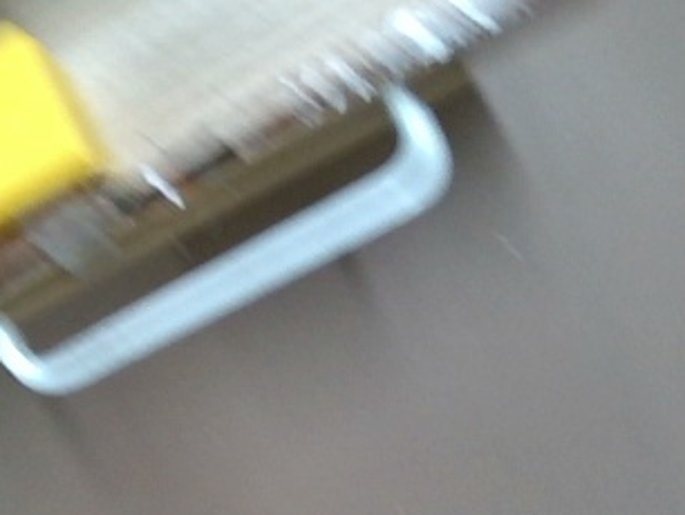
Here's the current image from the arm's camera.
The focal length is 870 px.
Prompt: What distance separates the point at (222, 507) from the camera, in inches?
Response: Approximately 16.8 inches.

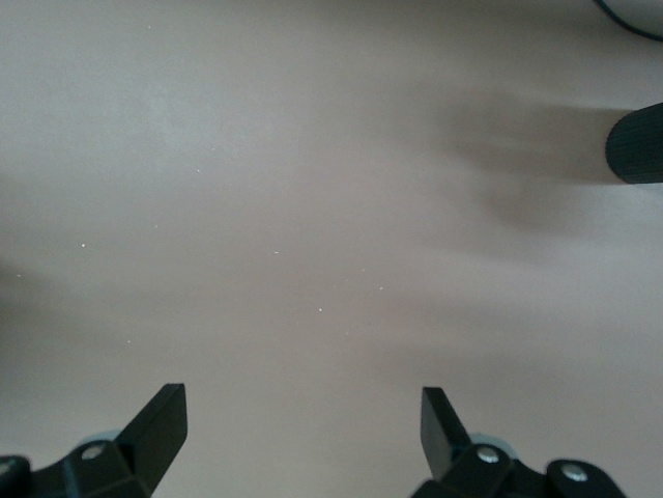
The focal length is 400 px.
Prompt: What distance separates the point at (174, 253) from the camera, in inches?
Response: Approximately 21.4 inches.

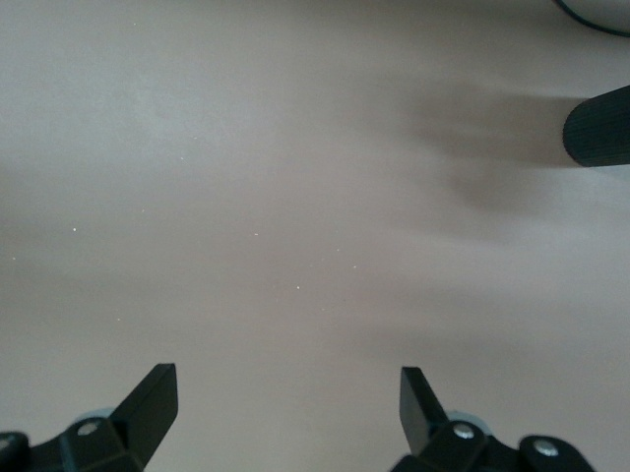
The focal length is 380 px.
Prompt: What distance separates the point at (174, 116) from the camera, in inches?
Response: Approximately 20.8 inches.

